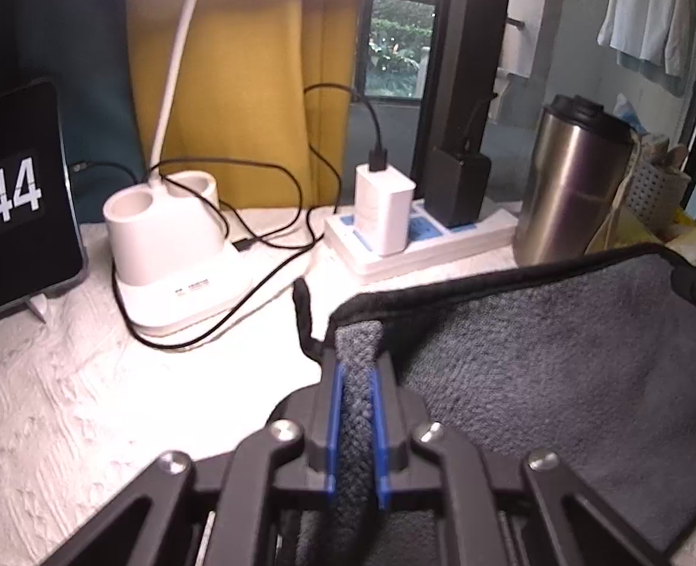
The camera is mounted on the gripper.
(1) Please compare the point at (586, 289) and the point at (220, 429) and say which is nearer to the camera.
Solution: Comparing the point at (586, 289) with the point at (220, 429), the nearer to the camera is the point at (586, 289).
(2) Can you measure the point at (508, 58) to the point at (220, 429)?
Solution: Between the point at (508, 58) and the point at (220, 429), the distance is 2400 millimeters.
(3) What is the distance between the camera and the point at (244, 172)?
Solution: The camera is separated from the point at (244, 172) by 293 millimeters.
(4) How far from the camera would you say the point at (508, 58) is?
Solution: From the lens, the point at (508, 58) is about 1768 millimeters away.
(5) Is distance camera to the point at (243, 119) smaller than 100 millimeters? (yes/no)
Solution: No.
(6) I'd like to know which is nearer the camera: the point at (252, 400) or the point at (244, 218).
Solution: Looking at the point at (252, 400) and the point at (244, 218), the camera sits closer to the point at (252, 400).
